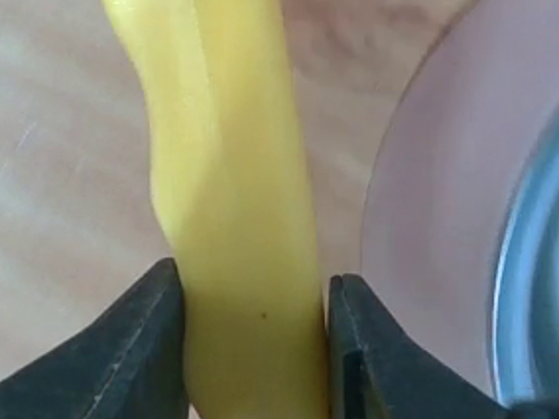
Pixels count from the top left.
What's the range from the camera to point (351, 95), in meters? About 0.196 meters.
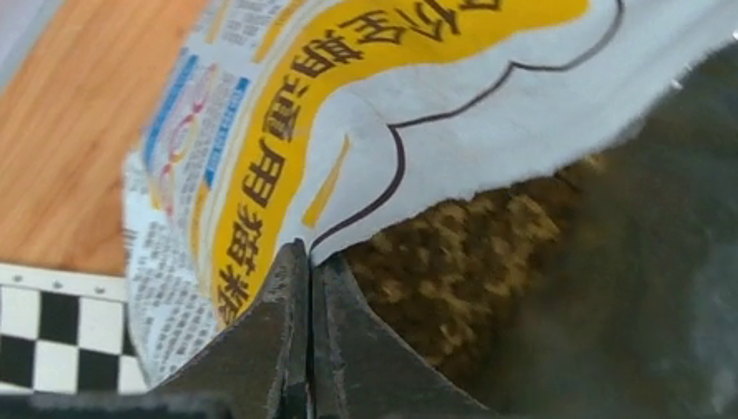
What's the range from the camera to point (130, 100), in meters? About 0.496 meters.
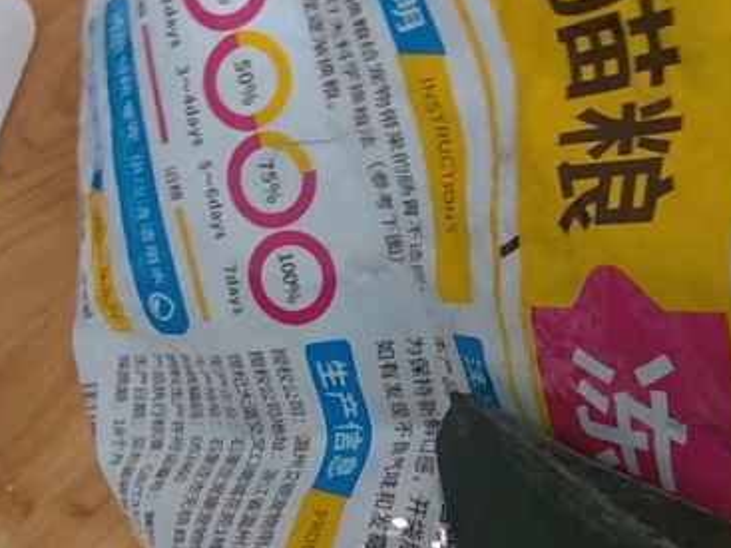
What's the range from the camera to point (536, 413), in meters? About 0.135 meters.
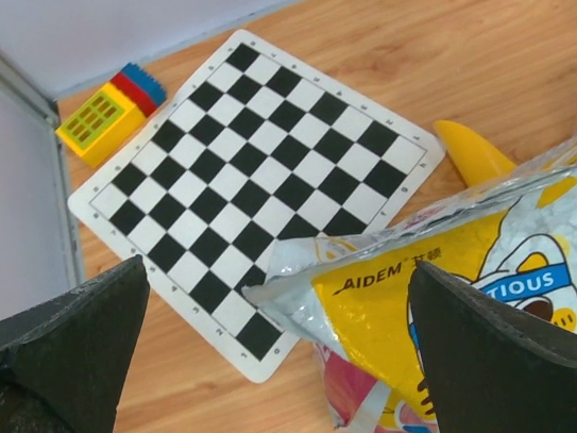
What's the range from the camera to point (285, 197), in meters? About 0.536 meters.
